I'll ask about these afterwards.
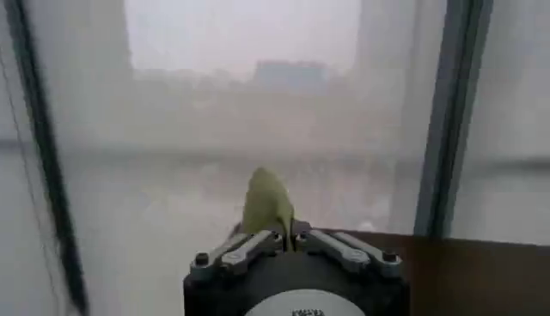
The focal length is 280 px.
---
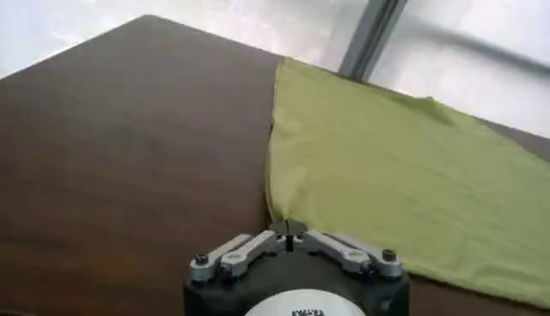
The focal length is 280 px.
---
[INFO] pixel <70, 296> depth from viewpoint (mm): 186
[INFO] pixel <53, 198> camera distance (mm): 237
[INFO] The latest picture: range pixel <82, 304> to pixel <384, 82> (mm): 745
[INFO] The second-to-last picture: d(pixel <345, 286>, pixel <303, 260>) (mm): 24
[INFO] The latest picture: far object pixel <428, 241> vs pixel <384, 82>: pixel <384, 82>
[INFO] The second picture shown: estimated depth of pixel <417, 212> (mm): 348
